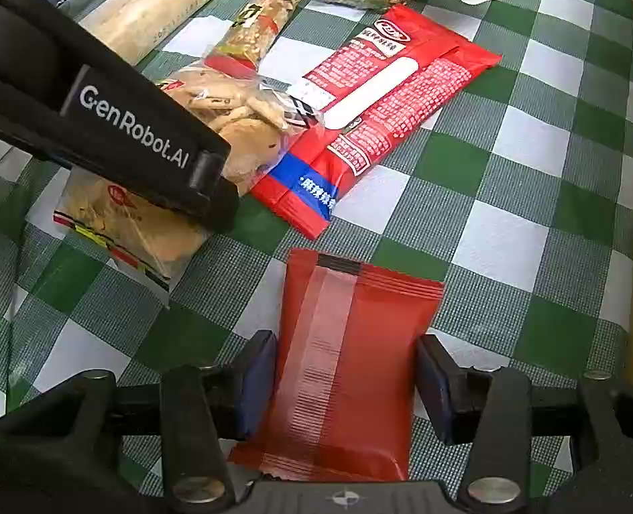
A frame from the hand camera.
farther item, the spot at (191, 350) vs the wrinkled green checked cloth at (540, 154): wrinkled green checked cloth at (540, 154)
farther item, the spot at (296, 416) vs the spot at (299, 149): spot at (299, 149)
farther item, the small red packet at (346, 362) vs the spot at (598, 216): spot at (598, 216)
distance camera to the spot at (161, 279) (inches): 6.2
